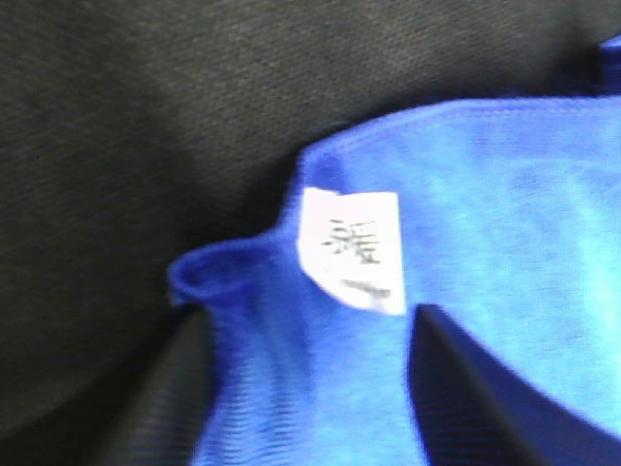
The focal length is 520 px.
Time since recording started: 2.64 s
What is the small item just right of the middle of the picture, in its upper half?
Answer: It is a white tag with a dark mark on it.
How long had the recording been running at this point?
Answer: 2.64 seconds.
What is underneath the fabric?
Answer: A dark, textured surface.
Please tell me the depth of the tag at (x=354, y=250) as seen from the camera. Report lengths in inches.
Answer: 5.0 inches.
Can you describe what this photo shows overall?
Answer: A piece of blue cloth with a stitched edge and a small white label lies on a dark, textured surface. Two blurry dark shapes, probably the gripper's fingers, poke in from the bottom of the view.
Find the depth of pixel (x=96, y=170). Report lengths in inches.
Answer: 4.0 inches.
